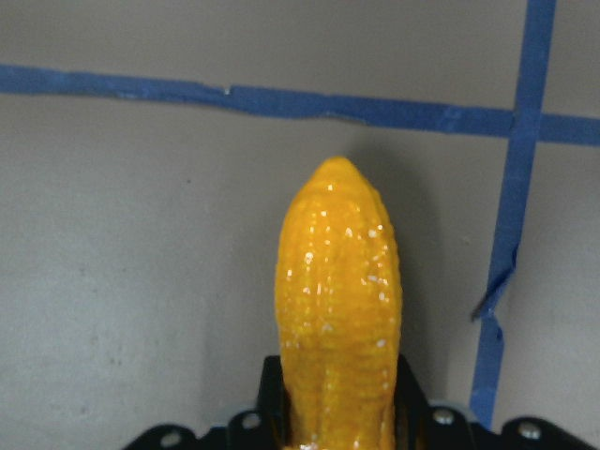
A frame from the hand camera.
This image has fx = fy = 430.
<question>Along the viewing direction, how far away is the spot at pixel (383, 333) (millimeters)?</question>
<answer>126</answer>
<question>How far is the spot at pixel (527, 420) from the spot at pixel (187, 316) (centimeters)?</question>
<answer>11.7</answer>
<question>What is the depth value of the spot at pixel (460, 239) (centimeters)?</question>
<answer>15.9</answer>
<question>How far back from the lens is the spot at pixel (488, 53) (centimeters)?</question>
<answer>15.1</answer>
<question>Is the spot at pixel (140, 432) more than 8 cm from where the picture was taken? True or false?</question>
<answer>True</answer>
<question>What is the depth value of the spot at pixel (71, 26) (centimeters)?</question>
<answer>15.1</answer>
